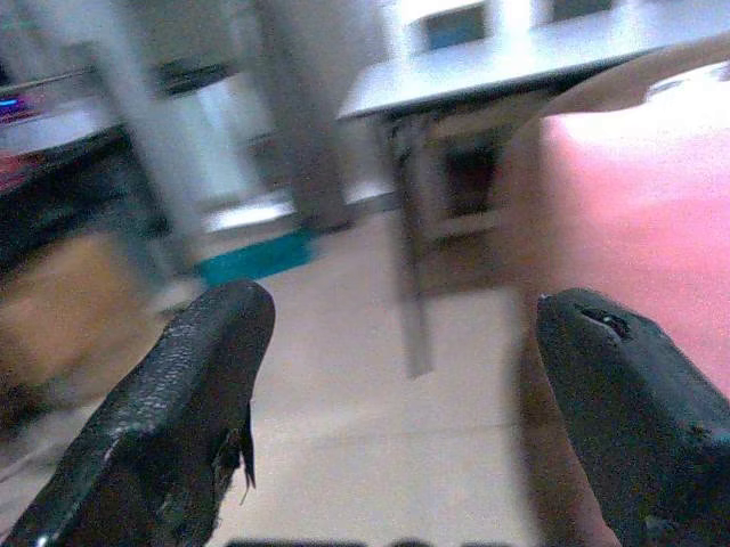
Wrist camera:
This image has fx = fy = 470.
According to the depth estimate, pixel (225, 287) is 3.7 inches from the camera.
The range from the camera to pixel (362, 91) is 39.5 inches.
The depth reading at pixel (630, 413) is 2.7 inches.
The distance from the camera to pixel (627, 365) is 2.8 inches.
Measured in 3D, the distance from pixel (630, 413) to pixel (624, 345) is 0.4 inches.
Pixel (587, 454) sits 3.2 inches from the camera.
